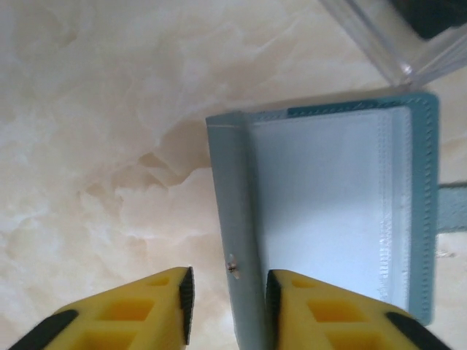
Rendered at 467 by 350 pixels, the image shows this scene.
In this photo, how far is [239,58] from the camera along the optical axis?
4.97 inches

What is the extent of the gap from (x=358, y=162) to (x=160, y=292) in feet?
0.321

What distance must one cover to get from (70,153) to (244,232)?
0.101m

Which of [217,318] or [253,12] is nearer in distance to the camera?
[253,12]

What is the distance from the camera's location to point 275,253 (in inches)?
5.45

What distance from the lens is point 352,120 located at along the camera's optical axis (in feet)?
0.403

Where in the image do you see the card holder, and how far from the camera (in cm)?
(328, 211), 13.1 cm

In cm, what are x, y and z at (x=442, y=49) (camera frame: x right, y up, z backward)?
(8.4, 5.1, -11.2)

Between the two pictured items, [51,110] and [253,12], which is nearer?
[253,12]

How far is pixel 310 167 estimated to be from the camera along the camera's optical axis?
0.129 m

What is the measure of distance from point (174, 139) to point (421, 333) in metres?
0.117

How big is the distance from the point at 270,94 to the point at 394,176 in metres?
0.065

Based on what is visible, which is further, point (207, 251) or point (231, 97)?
point (207, 251)

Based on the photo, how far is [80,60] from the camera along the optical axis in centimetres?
13.9

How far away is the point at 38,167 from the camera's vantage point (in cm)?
15.7

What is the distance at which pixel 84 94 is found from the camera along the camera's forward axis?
14.3 cm

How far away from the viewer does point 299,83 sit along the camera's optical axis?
124 millimetres

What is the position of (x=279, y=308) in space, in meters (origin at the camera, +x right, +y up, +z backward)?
(0.014, -0.035, -0.077)
